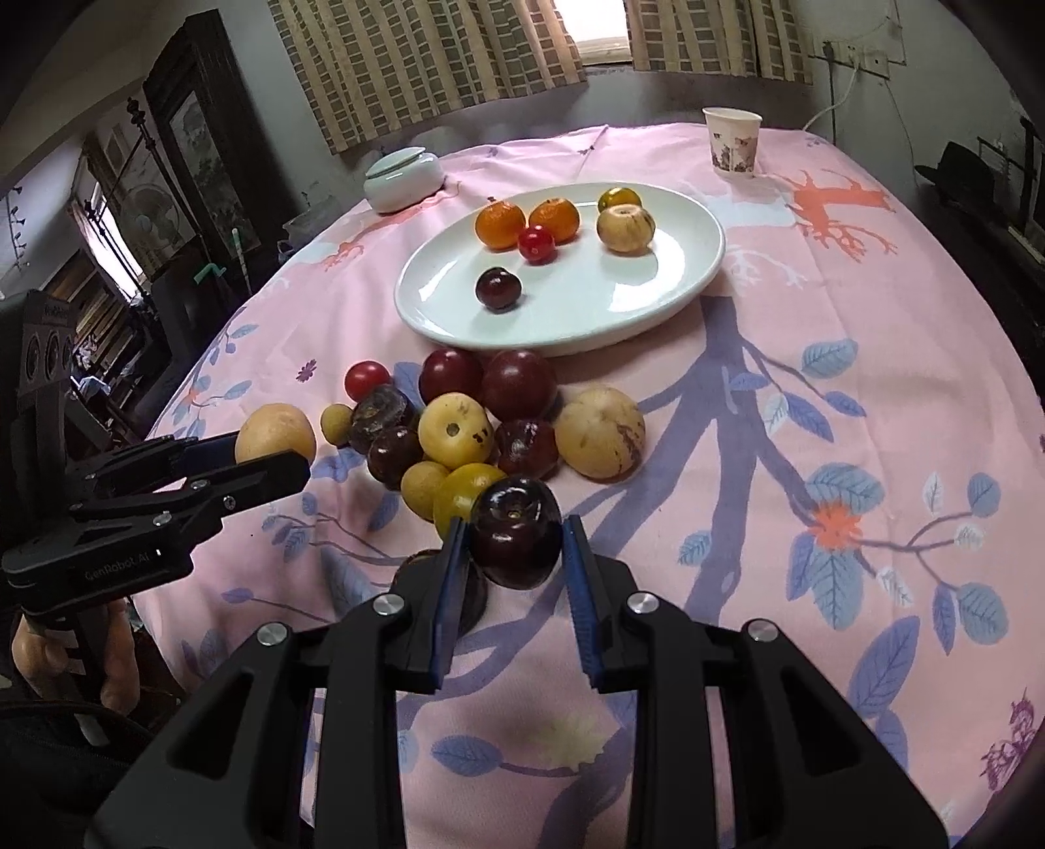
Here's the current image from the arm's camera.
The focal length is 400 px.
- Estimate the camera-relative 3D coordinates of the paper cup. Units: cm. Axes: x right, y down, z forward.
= [24.1, -33.7, 31.1]
